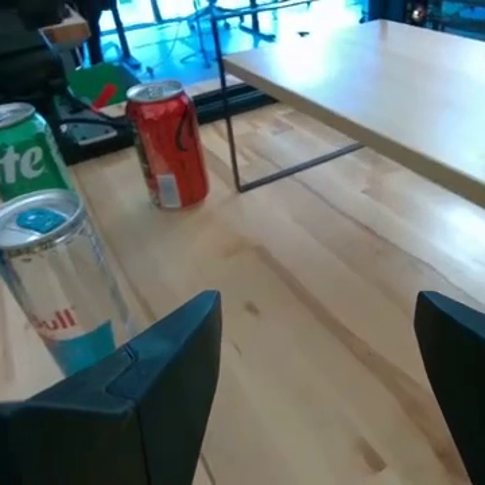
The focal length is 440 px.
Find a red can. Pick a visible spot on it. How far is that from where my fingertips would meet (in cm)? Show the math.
Where the fingertips would meet: at (333, 314), depth ≈ 10.9 cm
Red can: at (166, 140), depth ≈ 41.7 cm
Ahead = object depth - fingertip depth = 41.7 - 10.9 = 30.8 cm
Right of the fingertips ≈ -12.9 cm
Down from the fingertips ≈ -11.3 cm
Straight-line distance = sqrt(ahead^2 + right^2 + down^2) = sqrt(30.8^2 + (-12.9)^2 + (-11.3)^2) = 35.3 cm
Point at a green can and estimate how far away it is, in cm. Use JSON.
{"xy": [18, 151], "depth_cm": 38.4}
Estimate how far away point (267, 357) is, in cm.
31.3
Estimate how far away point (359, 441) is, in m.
0.26
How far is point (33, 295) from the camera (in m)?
0.23
